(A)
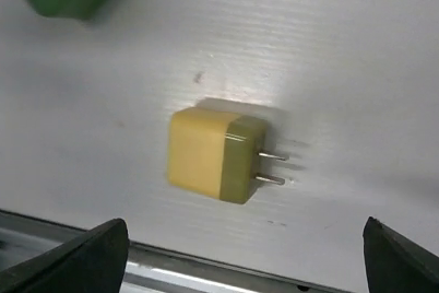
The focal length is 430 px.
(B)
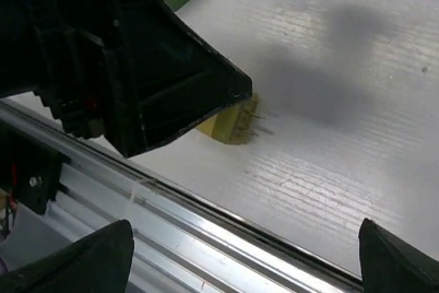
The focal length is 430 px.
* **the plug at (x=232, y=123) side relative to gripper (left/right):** left
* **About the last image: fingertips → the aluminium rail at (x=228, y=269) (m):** 0.195
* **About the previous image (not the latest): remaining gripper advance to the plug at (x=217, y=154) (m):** 0.060
